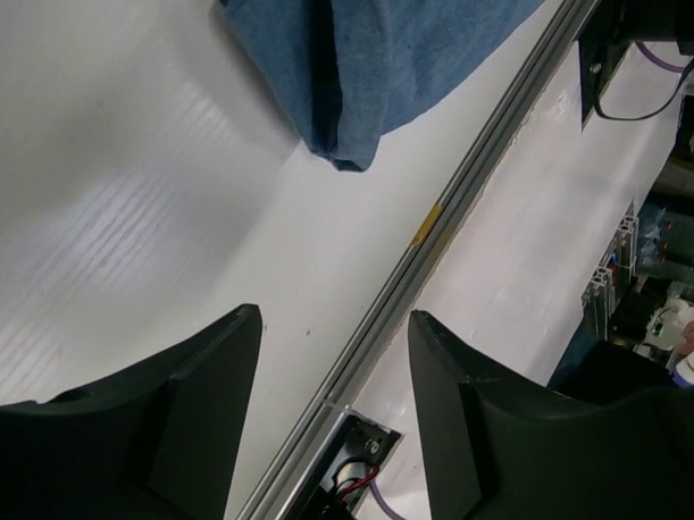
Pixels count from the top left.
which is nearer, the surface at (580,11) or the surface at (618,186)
The surface at (580,11).

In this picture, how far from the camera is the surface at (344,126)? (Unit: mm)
197 millimetres.

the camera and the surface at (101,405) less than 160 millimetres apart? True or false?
True.

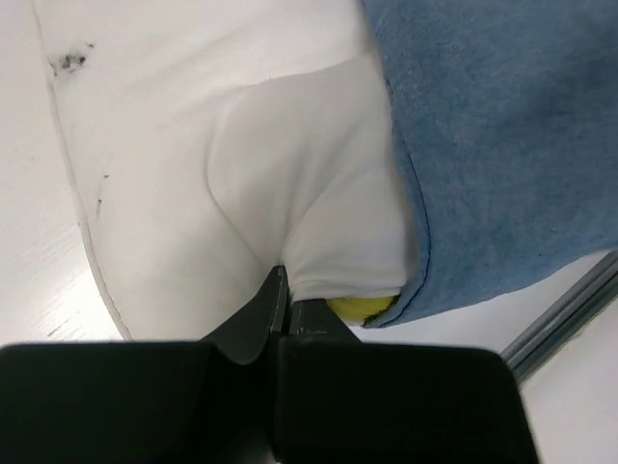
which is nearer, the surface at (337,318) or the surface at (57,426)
The surface at (57,426).

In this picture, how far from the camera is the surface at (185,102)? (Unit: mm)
302 millimetres.

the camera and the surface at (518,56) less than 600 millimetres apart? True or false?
True.

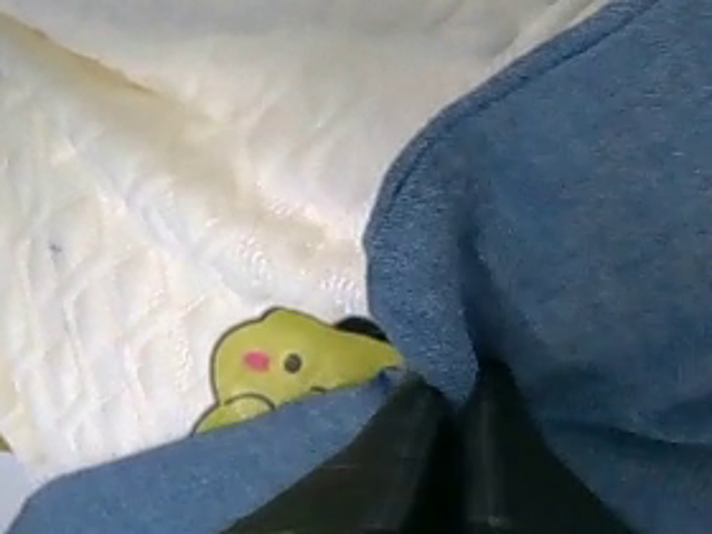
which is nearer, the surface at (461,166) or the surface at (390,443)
The surface at (390,443).

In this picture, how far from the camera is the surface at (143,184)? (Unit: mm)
167 millimetres.

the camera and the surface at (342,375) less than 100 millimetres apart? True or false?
False.

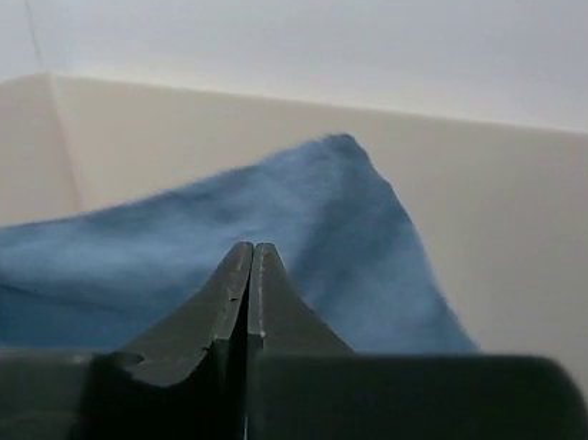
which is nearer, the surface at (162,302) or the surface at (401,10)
The surface at (162,302).

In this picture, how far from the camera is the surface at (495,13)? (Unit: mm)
463 millimetres.

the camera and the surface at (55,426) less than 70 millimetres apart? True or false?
True.

